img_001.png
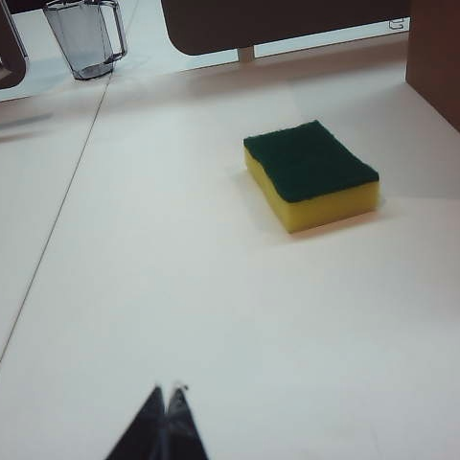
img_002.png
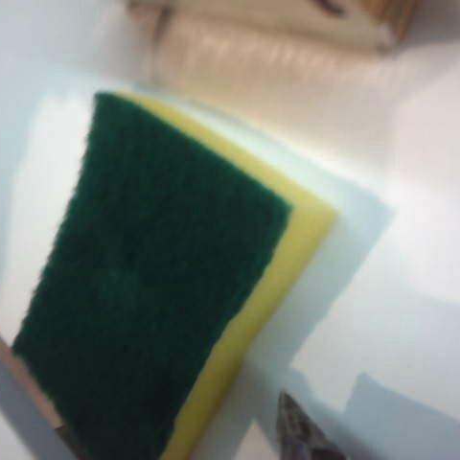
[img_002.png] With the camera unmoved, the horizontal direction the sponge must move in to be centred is right.
